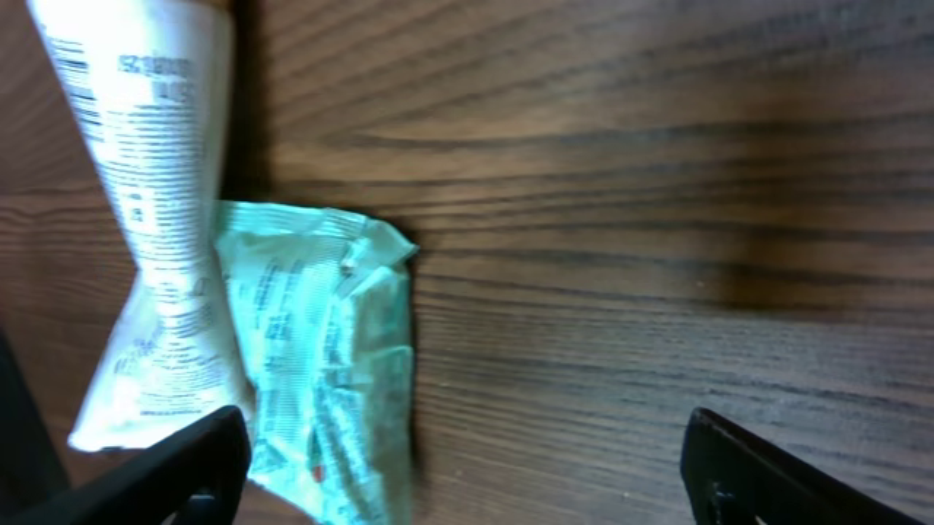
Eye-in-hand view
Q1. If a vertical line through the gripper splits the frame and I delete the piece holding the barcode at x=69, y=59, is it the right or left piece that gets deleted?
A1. Left

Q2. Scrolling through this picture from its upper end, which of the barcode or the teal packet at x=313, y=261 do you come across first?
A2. The barcode

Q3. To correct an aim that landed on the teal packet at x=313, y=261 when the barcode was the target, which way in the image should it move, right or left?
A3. Left

